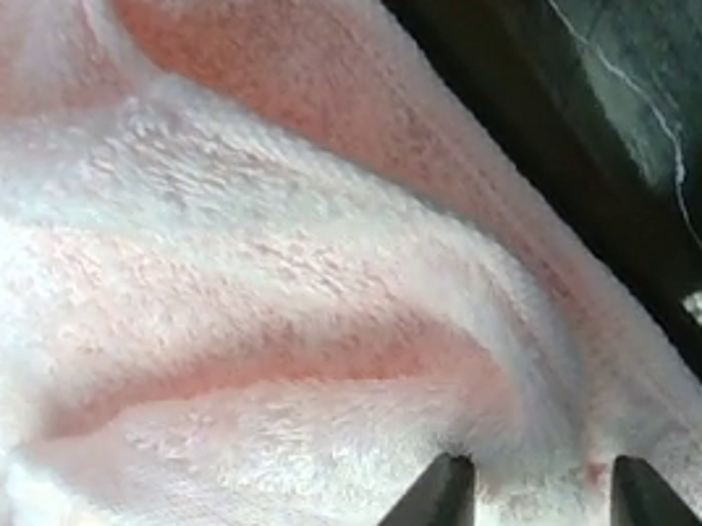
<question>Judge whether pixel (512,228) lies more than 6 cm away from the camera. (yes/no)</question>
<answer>yes</answer>
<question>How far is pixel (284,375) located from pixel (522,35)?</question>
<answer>7.8 cm</answer>
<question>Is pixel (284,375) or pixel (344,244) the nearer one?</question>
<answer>pixel (344,244)</answer>
